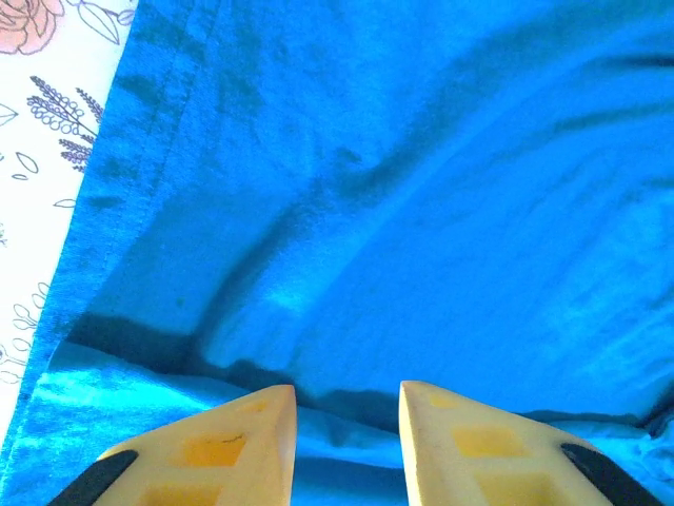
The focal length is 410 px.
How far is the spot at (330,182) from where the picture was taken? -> 6.2 inches, roughly.
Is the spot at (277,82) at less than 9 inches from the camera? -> Yes
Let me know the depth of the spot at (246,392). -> It's about 6.2 inches away.
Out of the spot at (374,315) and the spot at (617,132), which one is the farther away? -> The spot at (617,132).
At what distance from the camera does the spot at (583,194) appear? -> It's roughly 8.8 inches from the lens.
